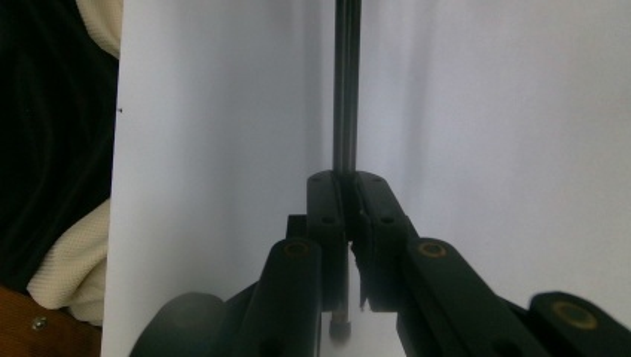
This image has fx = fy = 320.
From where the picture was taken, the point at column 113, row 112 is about 23.4 cm away.
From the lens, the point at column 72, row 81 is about 23.4 cm away.
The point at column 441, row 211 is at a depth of 14.8 cm.
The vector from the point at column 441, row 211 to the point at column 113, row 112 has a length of 23.1 cm.
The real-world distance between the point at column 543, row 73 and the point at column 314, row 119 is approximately 10.3 cm.
